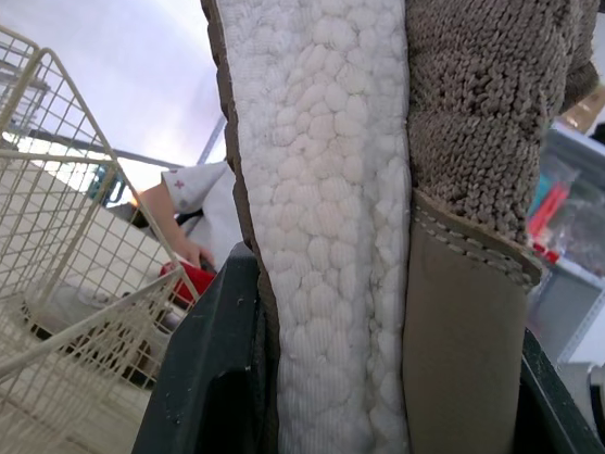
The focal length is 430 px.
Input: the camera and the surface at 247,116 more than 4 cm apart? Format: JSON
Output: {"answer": true}
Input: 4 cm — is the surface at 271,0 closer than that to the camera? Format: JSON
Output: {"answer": false}
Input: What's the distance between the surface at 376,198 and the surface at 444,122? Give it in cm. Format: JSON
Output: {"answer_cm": 1.5}
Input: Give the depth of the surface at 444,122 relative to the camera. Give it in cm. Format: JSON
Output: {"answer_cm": 6.1}
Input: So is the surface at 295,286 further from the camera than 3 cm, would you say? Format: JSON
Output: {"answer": true}
